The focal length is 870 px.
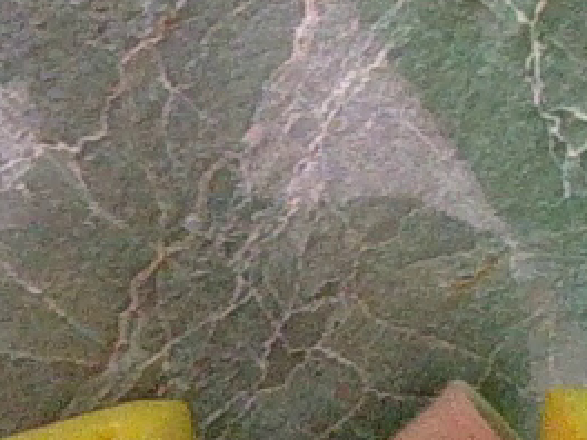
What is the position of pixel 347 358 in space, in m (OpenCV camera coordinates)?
(0.006, 0.015, 0.099)

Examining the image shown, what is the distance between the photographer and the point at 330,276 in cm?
9.7

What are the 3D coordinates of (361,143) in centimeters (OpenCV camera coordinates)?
(0.7, -0.8, 9.4)

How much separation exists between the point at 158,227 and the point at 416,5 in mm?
36

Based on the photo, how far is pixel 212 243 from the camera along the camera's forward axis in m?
0.094

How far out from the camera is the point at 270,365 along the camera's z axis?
0.098 m

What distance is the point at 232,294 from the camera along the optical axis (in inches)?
3.75

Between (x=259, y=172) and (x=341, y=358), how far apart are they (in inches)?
0.91

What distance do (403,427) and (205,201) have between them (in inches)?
1.36

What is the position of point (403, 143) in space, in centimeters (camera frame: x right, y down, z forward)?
(1.2, -0.9, 9.5)

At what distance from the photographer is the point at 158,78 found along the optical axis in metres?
0.089

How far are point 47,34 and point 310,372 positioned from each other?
45 millimetres

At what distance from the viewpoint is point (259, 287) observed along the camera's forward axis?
96 millimetres

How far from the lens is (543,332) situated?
102 millimetres

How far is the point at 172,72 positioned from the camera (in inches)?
3.51

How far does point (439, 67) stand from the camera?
0.308 ft
